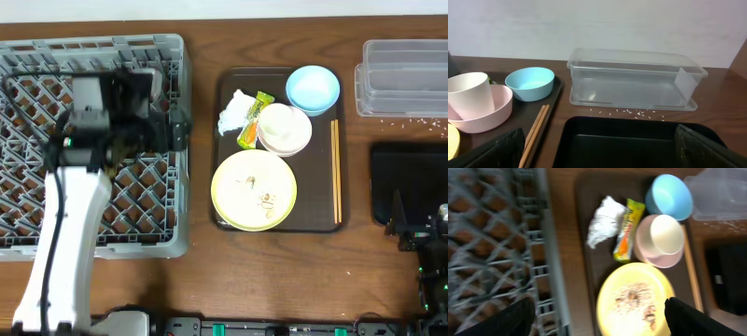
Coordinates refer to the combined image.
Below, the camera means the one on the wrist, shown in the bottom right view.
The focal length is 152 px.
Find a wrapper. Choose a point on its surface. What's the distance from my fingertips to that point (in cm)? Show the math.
Where the fingertips would meet: pixel (597, 305), depth ≈ 9.5 cm
Wrapper: pixel (627, 228), depth ≈ 33.0 cm
Ahead = object depth - fingertip depth = 33.0 - 9.5 = 23.5 cm
Right of the fingertips ≈ 6.4 cm
Down from the fingertips ≈ -8.4 cm
Total distance = √(ahead² + right² + down²) = √(23.5² + 6.4² + (-8.4)²) = 25.8 cm
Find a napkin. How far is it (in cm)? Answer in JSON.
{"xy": [604, 221], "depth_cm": 32.4}
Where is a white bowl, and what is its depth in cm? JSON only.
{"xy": [668, 236], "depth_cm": 30.0}
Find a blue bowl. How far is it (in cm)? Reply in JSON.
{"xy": [669, 196], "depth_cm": 40.5}
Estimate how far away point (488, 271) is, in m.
0.250
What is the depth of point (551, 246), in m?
0.233
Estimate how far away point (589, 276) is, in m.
0.310
